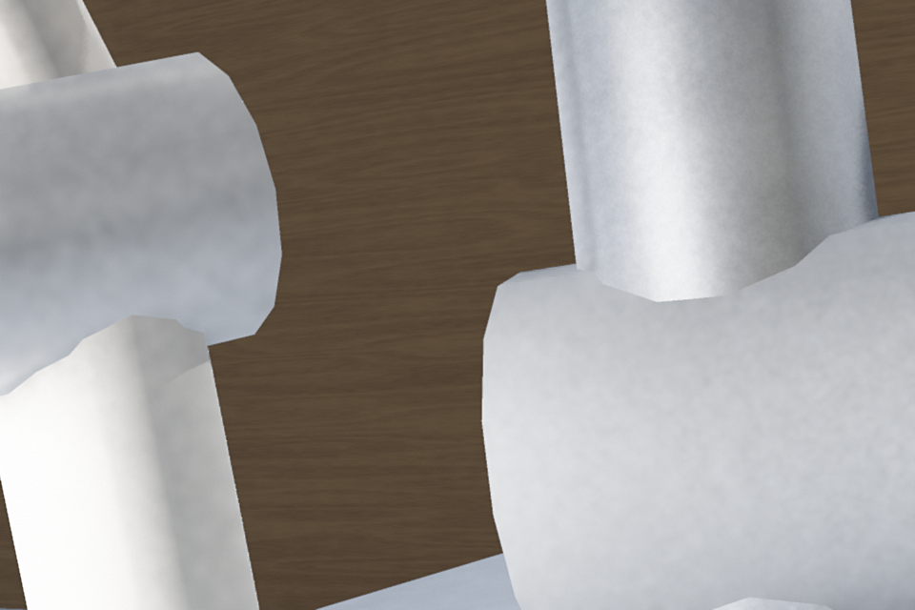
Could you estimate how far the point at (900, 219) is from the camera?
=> 66.2 cm
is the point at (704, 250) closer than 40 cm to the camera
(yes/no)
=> No
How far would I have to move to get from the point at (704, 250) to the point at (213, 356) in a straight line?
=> 471.6 cm
